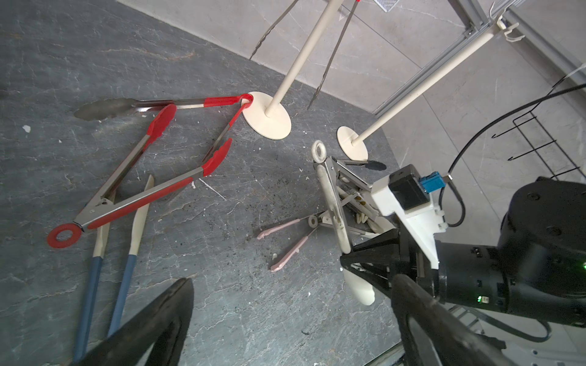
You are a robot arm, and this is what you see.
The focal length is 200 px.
Is the camera closer to the point at x=211, y=343 than to the point at x=255, y=216? Yes or no?
Yes

How far does the point at x=122, y=250 sit from the point at x=216, y=19? Give it in mm.
523

Along the viewing direction, how far away is the point at x=119, y=102? Give it in mm.
321

If you stretched a string from the point at x=255, y=216 straight to the point at x=119, y=102, how long would it be? Give it in mm.
278

Tell me the distance between the camera and the point at x=216, y=19. Give it in mm.
515

Checking: how far is the point at x=122, y=250 from my camera right now? Give it in mm.
262

The point at x=190, y=252 is how far from the camera? Give it in mm.
301

Distance of the point at x=404, y=39 from the lens? Give it in mm.
668

